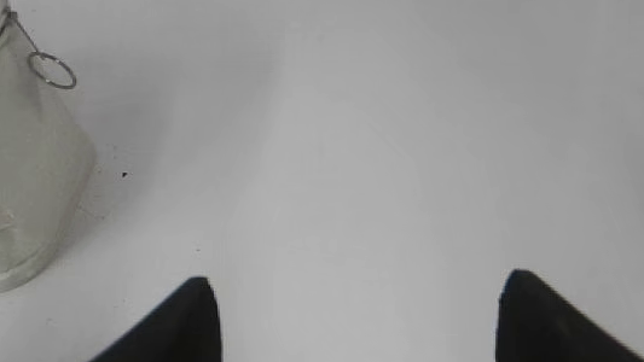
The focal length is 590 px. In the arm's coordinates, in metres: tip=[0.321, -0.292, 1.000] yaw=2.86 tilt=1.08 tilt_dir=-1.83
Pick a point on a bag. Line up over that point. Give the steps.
Bag: pixel (21, 162)
Going straight down, the gripper lands: below the picture
Gap right in the picture: about -0.189 m
Gap up in the picture: about 0.164 m
Picture right, in the arm's axes = (cos(yaw), sin(yaw)) = (cos(2.86), sin(2.86)) = (-0.961, 0.278)
Picture up, in the arm's axes = (-sin(yaw), cos(yaw)) = (-0.278, -0.961)
Move = gap right * picture right + gap up * picture up = -0.189 * (-0.961, 0.278) + 0.164 * (-0.278, -0.961) = (0.136, -0.210) m
Goal = tip + move = (0.321, -0.292) + (0.136, -0.210) = (0.457, -0.502) m
Distance to move = sqrt(0.136^2 + (-0.210)^2) = 0.250 m
Lined up already (within 0.02 m)? 0.250 >= 0.02, so no
